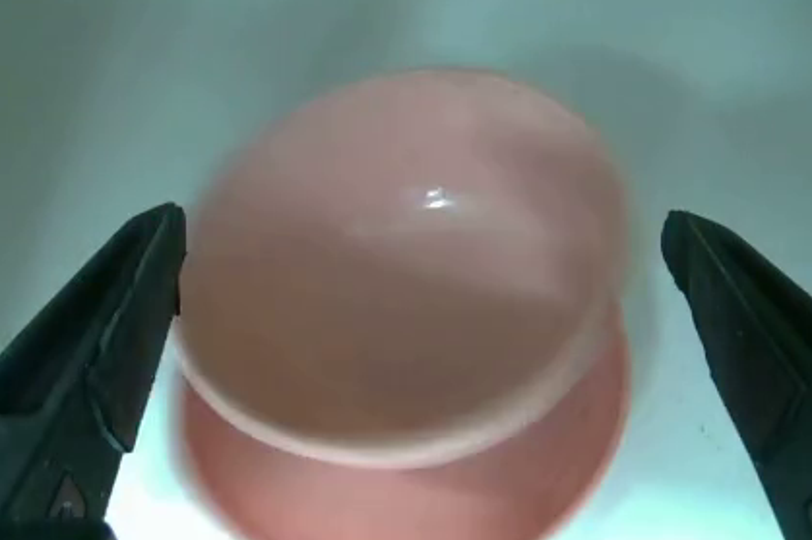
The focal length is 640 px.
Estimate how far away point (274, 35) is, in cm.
44.0
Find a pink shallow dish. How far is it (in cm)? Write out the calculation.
Position in the image: (464, 537)
Opposite edges: (205, 494), (617, 445)
Apparent span = √((617 − 205)² + (494 − 445)²) = 415 px
Actual span ≈ 14.6 cm
Distance = focal length × actual span ÷ apparent span = 640 × 14.6 ÷ 415 = 22.5 cm
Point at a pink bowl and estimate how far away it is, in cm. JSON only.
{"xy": [404, 273], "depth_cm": 25.2}
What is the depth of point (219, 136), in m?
0.38
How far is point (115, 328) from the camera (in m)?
0.10
